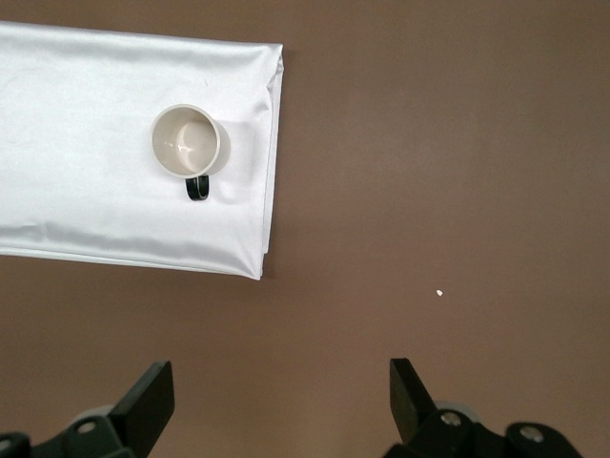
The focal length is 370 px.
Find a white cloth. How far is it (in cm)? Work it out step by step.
Pixel: (88, 195)
Opposite edges: (124, 263), (142, 34)
Apparent span = √((142 - 124)² + (263 - 34)²) = 230 px
Actual span ≈ 34.6 cm
Distance = focal length · actual span / apparent span = 370 · 34.6 / 230 = 55.7 cm
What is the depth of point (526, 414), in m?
0.610
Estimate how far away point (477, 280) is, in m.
0.583
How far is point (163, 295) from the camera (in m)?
0.598
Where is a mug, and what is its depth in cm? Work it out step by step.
Pixel: (185, 133)
Opposite edges: (153, 152), (218, 152)
Apparent span = 218 - 153 = 65 px
Actual span ≈ 9.7 cm
Distance = focal length · actual span / apparent span = 370 · 9.7 / 65 = 55.2 cm
